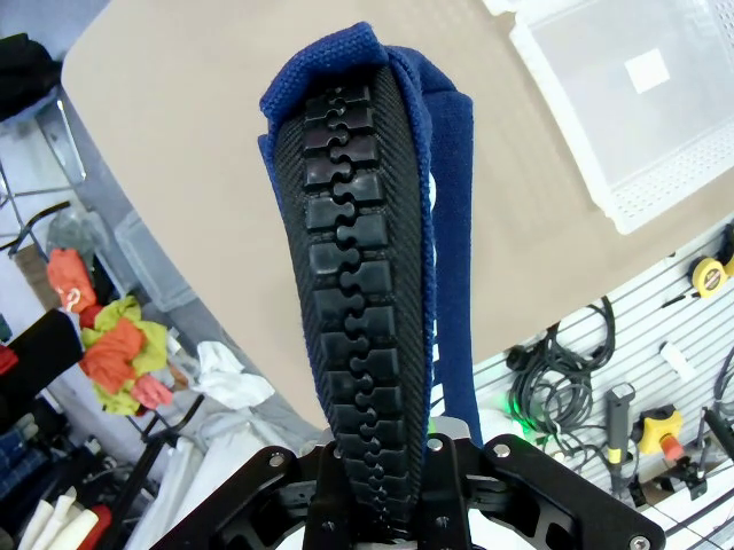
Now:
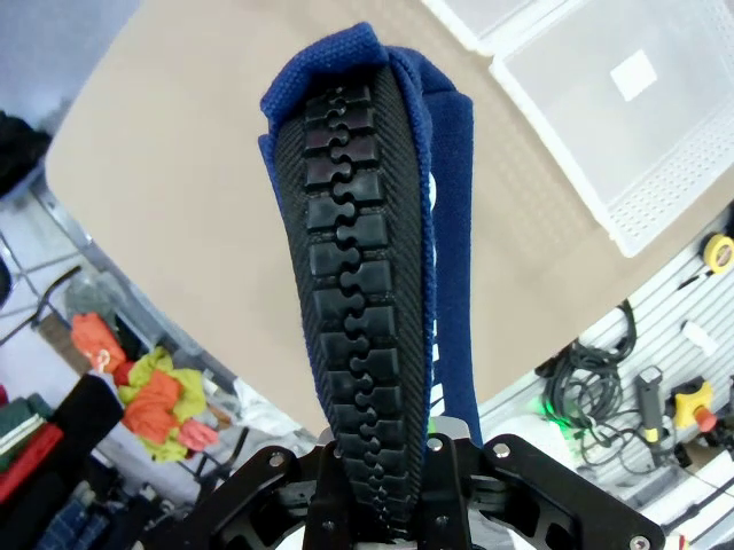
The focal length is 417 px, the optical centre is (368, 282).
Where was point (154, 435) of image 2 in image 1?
[108, 384]
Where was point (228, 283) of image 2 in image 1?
[215, 200]
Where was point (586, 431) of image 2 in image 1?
[550, 437]
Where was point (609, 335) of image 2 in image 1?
[586, 341]
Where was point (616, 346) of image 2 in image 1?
[592, 354]
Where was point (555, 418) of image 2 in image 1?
[520, 418]
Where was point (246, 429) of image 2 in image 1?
[201, 395]
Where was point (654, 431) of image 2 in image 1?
[618, 452]
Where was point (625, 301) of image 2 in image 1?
[609, 307]
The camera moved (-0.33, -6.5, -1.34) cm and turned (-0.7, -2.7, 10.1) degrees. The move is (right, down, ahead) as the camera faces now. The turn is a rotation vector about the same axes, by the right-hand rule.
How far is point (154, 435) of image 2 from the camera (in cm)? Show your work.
Match in image 1: (108, 384)
Lens distortion: too large to triangulate
Depth by eye ≈ 137.6 cm
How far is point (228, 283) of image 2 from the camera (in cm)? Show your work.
Match in image 1: (215, 200)
Lens distortion: too large to triangulate
Depth by eye ≈ 43.7 cm
